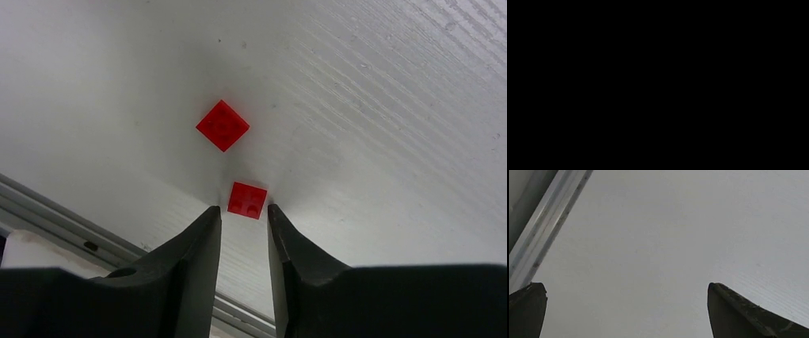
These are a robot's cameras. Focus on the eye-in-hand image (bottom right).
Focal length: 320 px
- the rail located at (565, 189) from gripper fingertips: 0.32 m
